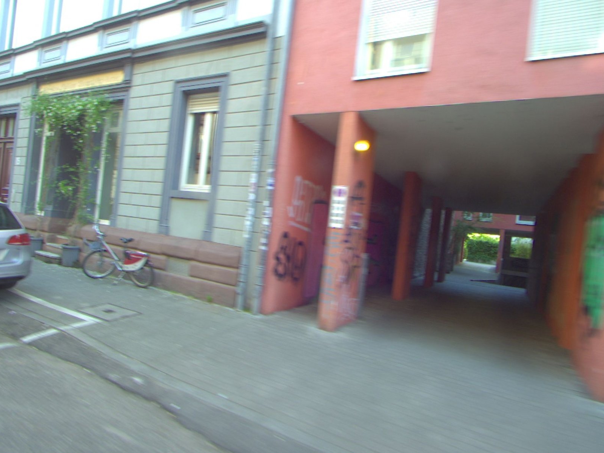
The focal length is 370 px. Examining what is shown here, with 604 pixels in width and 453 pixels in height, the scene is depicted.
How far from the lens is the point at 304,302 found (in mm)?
6897

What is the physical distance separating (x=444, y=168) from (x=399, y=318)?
11.3ft

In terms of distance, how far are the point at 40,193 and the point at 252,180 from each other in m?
7.42

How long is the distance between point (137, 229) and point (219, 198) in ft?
7.25

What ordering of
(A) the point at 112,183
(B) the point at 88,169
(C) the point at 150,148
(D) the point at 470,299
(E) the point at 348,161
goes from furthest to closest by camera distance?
(D) the point at 470,299, (A) the point at 112,183, (B) the point at 88,169, (C) the point at 150,148, (E) the point at 348,161

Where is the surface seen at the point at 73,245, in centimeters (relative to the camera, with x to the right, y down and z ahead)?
(-525, 43, 828)

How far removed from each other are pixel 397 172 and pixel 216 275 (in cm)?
539

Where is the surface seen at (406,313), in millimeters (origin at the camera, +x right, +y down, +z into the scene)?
(2111, 1704, 7646)

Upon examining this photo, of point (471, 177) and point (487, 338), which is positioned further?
point (471, 177)

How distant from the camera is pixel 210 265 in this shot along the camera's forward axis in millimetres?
6459

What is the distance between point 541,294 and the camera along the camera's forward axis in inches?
409

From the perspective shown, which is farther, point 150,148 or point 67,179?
point 67,179

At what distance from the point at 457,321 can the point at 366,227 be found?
114 inches

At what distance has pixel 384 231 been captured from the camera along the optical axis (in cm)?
1110

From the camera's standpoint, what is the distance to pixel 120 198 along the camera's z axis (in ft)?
25.6

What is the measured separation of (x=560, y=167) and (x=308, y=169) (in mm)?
4794

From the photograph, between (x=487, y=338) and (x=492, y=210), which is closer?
(x=487, y=338)

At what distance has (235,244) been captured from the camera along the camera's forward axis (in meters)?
6.30

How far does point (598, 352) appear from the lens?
4.17 m

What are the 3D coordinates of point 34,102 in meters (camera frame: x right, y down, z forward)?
(-6.64, -2.96, 8.98)

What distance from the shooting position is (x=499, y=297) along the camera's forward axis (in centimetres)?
1277

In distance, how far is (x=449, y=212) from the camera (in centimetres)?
1566

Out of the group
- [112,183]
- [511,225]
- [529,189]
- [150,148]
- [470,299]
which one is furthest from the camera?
[511,225]
